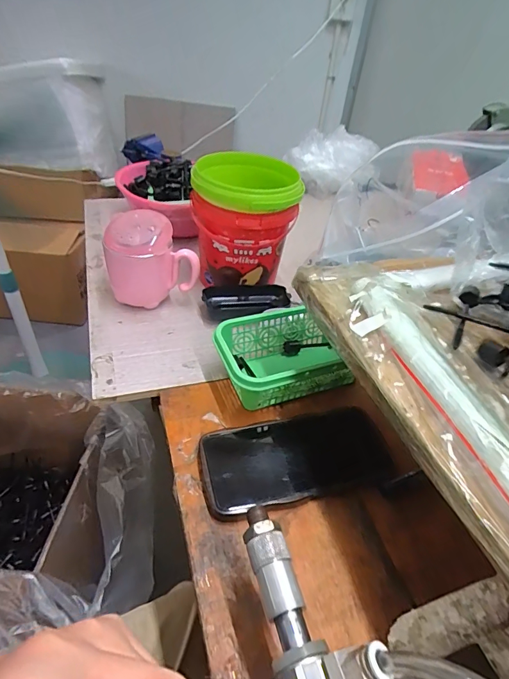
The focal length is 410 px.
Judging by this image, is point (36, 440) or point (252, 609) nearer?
point (252, 609)

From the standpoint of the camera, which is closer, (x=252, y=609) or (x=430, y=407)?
(x=430, y=407)

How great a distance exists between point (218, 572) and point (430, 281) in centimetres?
27.9

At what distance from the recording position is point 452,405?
233mm

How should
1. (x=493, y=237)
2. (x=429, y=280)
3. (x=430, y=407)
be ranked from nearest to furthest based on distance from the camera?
(x=430, y=407) < (x=493, y=237) < (x=429, y=280)

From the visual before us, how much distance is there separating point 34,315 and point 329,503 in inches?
57.81

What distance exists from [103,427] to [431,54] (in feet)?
4.925

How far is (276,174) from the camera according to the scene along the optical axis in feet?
1.823

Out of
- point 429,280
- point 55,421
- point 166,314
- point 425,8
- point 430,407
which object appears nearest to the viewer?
point 430,407

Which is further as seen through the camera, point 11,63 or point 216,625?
point 11,63

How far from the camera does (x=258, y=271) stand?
52.3cm

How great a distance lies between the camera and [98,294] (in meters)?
0.535

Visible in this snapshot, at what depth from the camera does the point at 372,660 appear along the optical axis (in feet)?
0.567

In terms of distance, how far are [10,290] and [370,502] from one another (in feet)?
3.431

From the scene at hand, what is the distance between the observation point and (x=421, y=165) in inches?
30.88

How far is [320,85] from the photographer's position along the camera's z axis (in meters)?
1.451

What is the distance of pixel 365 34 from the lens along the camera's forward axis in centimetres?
140.6

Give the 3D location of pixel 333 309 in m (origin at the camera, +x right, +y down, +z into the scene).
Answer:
(0.061, -0.023, 0.313)

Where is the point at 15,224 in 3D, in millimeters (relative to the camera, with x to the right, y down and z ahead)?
(-806, -387, 1364)

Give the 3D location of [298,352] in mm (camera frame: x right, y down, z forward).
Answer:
(50, 15, 459)

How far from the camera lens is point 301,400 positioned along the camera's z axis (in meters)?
0.418

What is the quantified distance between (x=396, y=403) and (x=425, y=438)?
0.092 feet
